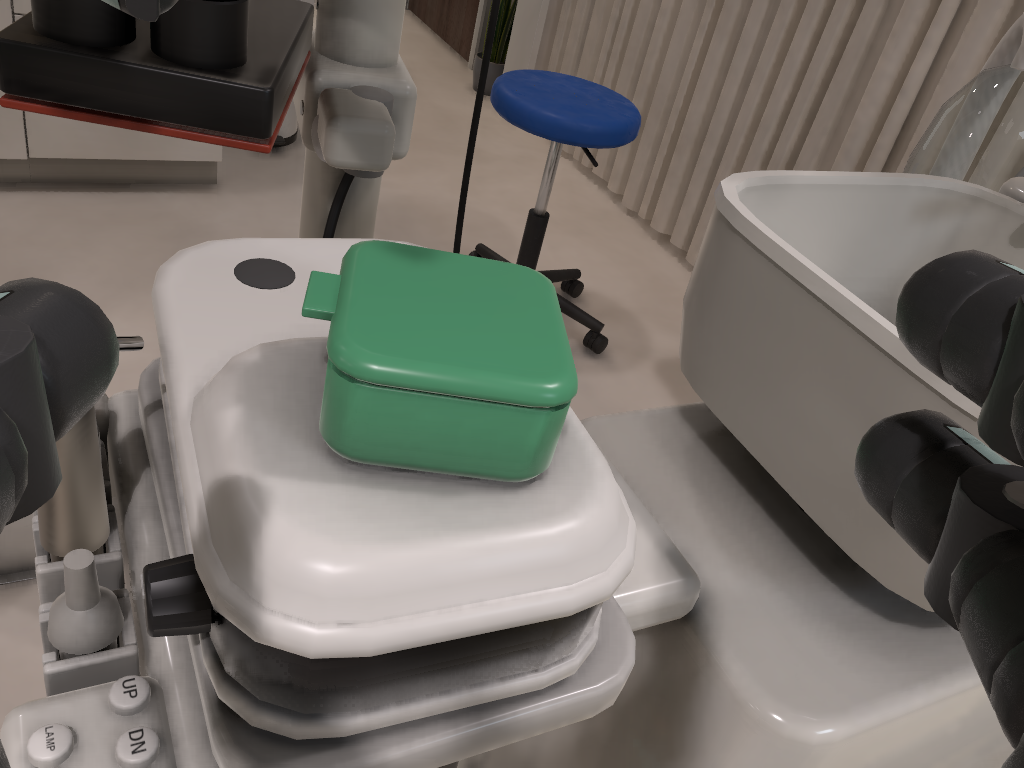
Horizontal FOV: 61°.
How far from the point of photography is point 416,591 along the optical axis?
271 mm

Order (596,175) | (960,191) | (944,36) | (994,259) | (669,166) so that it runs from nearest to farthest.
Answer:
(994,259), (960,191), (944,36), (669,166), (596,175)

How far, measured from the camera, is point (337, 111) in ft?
2.02

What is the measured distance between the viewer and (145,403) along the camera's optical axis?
415 mm

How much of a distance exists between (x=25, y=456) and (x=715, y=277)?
0.42 m

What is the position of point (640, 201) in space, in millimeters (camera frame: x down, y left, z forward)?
(-587, -413, 2821)

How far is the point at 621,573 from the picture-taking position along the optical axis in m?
0.31

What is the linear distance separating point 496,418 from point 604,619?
12.9 centimetres

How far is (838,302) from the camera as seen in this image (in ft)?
1.35

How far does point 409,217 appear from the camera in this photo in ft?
8.21

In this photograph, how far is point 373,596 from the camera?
0.27 metres

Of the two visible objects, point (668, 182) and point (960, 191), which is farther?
point (668, 182)

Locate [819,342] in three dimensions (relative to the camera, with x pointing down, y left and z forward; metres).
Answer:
(-0.020, -0.149, 0.426)

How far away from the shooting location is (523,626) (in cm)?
30.0

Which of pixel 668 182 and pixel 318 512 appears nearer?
pixel 318 512

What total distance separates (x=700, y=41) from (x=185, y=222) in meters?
1.48

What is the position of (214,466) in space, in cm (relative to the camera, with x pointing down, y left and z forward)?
(2.8, 10.0, 29.5)

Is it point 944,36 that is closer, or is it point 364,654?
point 364,654

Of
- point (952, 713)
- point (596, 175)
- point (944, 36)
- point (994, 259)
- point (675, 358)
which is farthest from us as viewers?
point (596, 175)

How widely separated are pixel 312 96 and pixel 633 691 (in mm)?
486

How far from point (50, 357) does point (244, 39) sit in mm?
440

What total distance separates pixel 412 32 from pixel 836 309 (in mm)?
4010

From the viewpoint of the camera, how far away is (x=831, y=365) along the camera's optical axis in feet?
1.38
